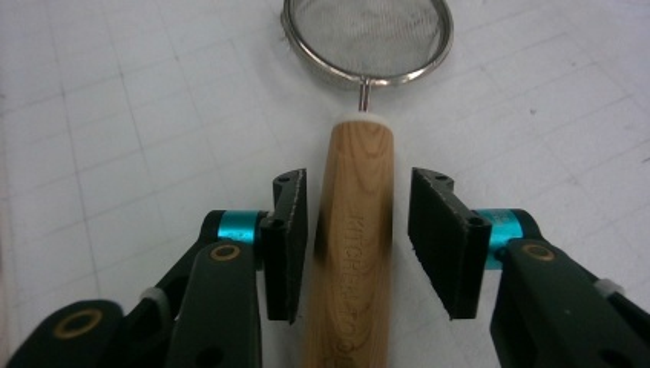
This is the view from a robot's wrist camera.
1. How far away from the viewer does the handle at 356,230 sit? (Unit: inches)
3.7
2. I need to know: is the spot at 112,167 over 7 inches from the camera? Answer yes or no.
No.
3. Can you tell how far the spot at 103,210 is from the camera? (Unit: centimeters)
11.7
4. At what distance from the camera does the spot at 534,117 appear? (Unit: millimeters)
134
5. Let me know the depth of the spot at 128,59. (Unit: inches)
5.7
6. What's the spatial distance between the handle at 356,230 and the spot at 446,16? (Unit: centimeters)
11.6
